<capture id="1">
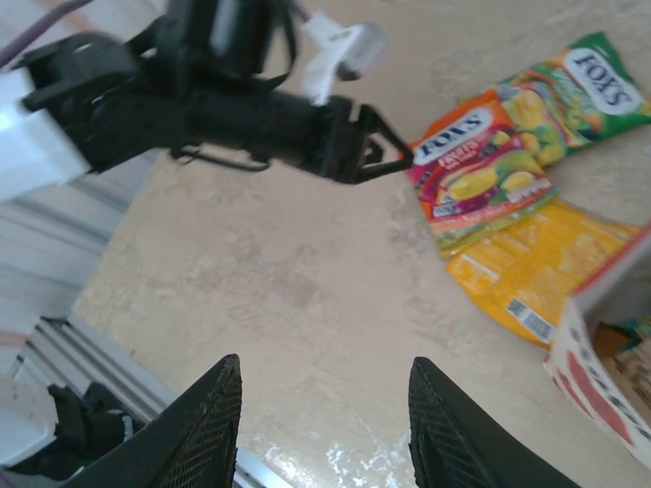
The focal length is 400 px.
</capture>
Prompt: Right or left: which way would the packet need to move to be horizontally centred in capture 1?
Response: left

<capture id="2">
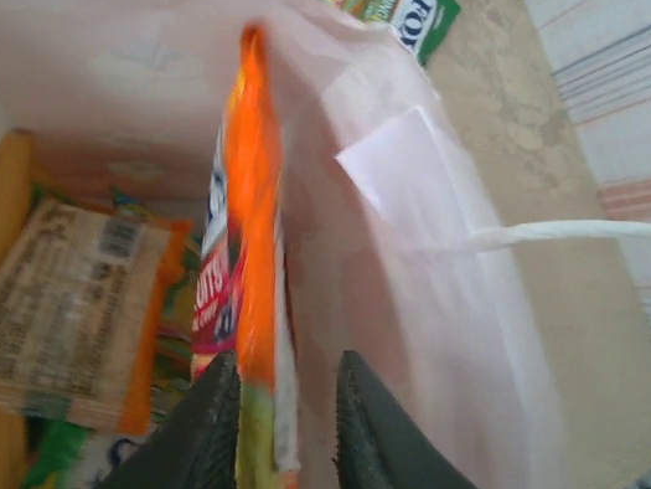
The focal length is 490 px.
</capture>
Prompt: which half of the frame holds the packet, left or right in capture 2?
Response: left

